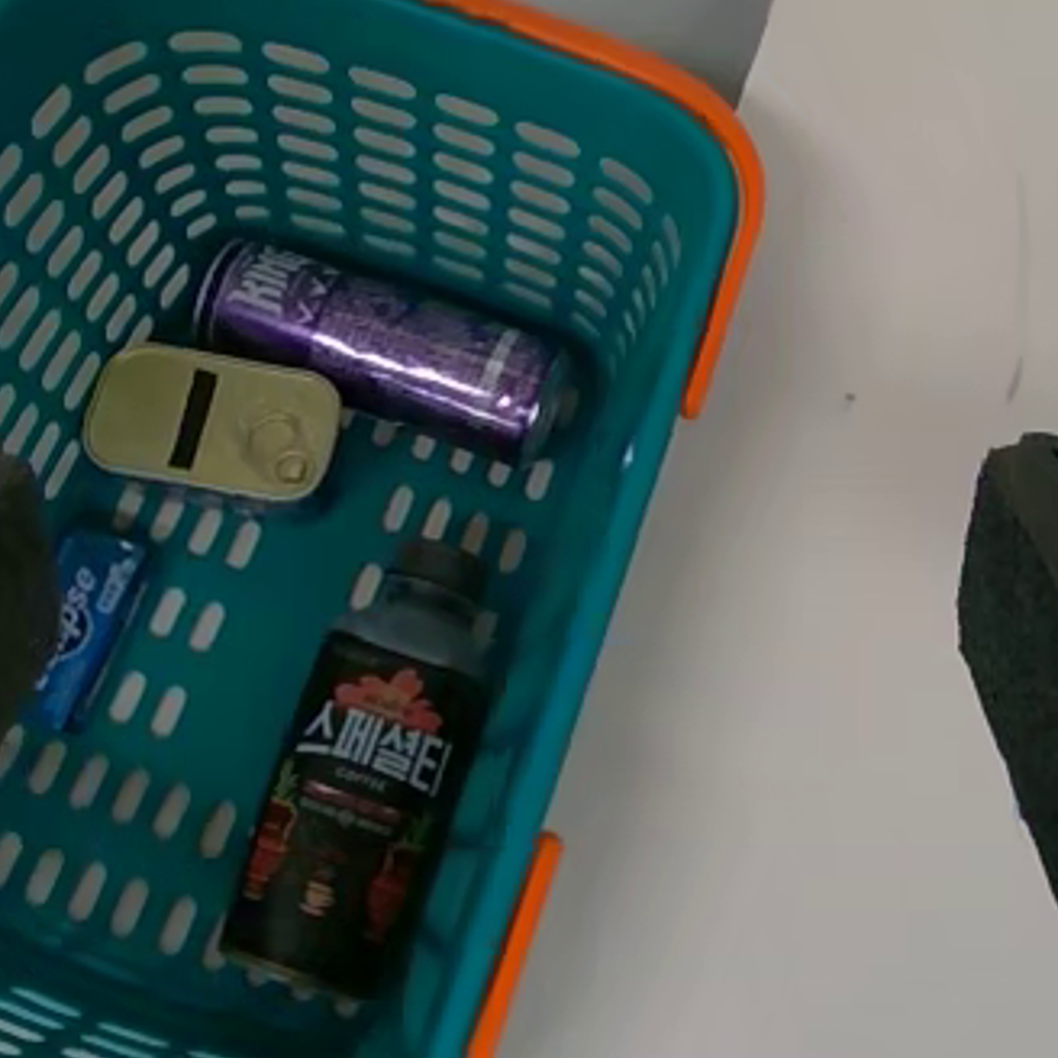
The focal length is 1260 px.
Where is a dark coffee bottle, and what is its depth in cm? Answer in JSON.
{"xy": [359, 772], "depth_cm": 44.6}
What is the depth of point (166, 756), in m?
0.507
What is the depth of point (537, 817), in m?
0.322
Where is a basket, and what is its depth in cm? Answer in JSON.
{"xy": [678, 366], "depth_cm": 37.3}
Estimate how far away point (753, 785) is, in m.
0.389
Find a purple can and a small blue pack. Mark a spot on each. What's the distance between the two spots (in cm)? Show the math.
Purple can: at (385, 343), depth ≈ 52.5 cm
Small blue pack: at (85, 620), depth ≈ 50.2 cm
Difference across the image ≈ 16.2 cm
Depth difference = 52.5 - 50.2 = 2.3 cm
Straight-line distance = sqrt(difference across the image^2 + depth difference^2) = sqrt(16.2^2 + 2.3^2) = 16.4 cm
